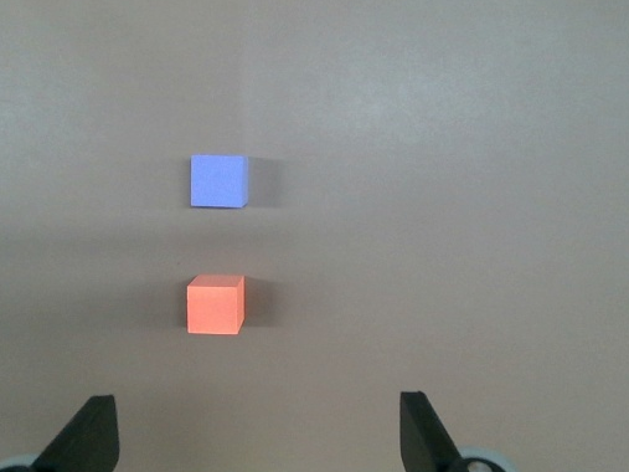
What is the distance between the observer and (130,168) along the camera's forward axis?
612mm

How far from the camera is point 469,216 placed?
2.049 feet

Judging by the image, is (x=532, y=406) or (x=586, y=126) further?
(x=532, y=406)

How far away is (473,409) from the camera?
0.67 metres

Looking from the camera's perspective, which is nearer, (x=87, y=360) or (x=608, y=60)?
(x=608, y=60)

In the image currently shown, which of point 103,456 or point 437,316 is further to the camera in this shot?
point 437,316

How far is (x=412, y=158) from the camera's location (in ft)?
2.00

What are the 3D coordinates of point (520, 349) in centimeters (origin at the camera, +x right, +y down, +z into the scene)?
(27.5, 15.2, 65.6)

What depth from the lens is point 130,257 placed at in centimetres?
63.3

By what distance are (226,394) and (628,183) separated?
594 millimetres

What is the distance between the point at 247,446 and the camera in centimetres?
68.2

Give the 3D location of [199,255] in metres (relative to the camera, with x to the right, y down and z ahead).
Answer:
(-0.154, 0.026, 0.633)

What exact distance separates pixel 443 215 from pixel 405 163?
84mm

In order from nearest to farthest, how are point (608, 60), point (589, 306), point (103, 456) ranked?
point (103, 456), point (608, 60), point (589, 306)

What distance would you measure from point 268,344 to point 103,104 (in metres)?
0.38

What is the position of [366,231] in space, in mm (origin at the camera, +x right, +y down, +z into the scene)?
(67, -6, 628)

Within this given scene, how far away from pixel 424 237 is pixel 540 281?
0.16 m

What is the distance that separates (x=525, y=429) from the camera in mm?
676

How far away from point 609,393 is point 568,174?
0.30m

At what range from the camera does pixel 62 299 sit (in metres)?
0.64

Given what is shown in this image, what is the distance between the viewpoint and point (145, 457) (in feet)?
2.25

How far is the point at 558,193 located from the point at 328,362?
37.0cm

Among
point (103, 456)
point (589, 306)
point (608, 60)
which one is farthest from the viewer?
point (589, 306)
